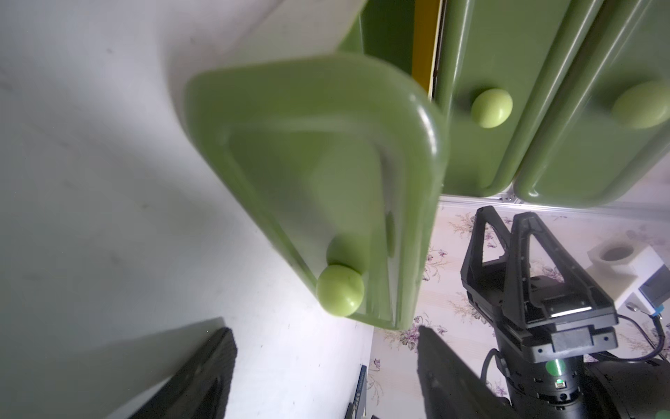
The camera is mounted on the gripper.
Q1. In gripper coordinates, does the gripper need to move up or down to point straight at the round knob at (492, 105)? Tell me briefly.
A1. Move up.

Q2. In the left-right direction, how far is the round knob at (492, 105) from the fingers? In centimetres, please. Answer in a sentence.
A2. In the left-right direction, the round knob at (492, 105) is displaced from the claw by 10.7 cm right.

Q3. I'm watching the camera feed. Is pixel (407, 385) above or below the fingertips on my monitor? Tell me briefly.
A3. Pixel (407, 385) appears below the fingertips in the photo.

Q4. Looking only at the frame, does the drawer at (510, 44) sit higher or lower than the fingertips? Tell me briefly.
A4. In the frame, the drawer at (510, 44) appears higher than the fingertips.

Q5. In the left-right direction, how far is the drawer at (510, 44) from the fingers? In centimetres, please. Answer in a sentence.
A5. In the left-right direction, the drawer at (510, 44) is displaced from the claw by 10.8 cm right.

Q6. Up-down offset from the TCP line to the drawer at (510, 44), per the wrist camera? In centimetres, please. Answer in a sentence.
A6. In the gripper's own frame, the drawer at (510, 44)'s up/down displacement from the approach line is 10.6 cm up.

